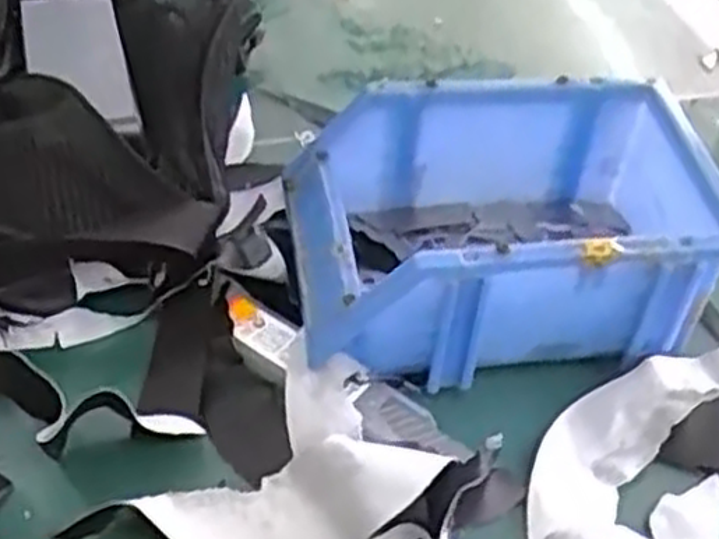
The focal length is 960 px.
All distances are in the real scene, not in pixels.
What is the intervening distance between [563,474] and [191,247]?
0.589ft

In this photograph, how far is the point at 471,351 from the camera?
39.5 cm

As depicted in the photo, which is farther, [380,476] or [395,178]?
[395,178]

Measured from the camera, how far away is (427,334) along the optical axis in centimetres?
38.9

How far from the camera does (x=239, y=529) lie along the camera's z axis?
35.6 centimetres

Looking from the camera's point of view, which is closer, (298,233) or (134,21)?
(298,233)

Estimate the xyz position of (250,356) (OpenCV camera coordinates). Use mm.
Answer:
(-46, 37, 407)

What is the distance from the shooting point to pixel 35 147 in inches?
16.71

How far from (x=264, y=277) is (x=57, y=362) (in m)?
0.10

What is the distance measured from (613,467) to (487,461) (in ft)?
0.19

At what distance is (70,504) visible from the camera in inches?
14.24

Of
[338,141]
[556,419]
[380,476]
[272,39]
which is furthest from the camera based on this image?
[272,39]

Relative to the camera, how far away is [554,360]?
42.2cm

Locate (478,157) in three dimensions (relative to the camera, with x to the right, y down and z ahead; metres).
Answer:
(0.059, -0.055, 0.476)

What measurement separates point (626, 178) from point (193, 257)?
0.745ft

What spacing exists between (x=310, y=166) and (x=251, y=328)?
85 mm

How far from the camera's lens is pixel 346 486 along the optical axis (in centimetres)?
35.6

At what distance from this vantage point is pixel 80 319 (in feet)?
1.38

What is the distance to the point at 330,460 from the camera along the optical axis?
363 mm

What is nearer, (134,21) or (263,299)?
(263,299)

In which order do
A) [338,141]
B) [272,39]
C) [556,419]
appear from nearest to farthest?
[556,419] < [338,141] < [272,39]

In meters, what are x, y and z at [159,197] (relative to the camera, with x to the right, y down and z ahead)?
(-0.089, -0.032, 0.431)
